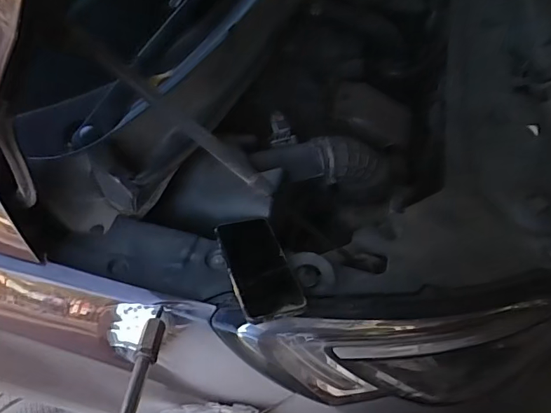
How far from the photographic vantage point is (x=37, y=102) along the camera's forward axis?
59.7cm

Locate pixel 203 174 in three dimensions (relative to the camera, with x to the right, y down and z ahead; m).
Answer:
(-0.114, -0.051, 0.692)

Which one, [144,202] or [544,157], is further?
[544,157]

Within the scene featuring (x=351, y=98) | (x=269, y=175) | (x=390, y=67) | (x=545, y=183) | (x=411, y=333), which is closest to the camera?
(x=269, y=175)

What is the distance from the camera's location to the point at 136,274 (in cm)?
54.9

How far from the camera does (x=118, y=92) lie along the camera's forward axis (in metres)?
0.618

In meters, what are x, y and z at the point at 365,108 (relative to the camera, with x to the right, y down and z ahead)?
(0.217, -0.236, 1.050)

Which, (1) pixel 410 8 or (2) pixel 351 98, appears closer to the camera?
(2) pixel 351 98

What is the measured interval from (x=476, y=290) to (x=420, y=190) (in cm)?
31.9

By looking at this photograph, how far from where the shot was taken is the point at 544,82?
3.396ft

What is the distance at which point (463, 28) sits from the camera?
1.058 metres

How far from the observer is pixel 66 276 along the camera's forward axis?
0.531 metres

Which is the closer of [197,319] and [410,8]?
[197,319]

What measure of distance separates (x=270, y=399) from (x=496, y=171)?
23.83 inches

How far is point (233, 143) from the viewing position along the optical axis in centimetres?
75.1

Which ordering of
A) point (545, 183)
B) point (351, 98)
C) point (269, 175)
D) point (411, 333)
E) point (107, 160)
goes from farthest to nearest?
point (351, 98), point (411, 333), point (545, 183), point (269, 175), point (107, 160)

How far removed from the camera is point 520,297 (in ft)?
2.238

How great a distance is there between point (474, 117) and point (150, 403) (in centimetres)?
79.7

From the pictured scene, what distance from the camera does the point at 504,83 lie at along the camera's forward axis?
96.0 cm

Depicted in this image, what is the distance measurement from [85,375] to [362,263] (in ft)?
2.218

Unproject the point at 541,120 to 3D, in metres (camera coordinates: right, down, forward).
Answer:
(0.555, -0.181, 0.909)

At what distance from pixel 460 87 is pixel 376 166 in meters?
0.339

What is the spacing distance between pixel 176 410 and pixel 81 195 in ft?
1.076
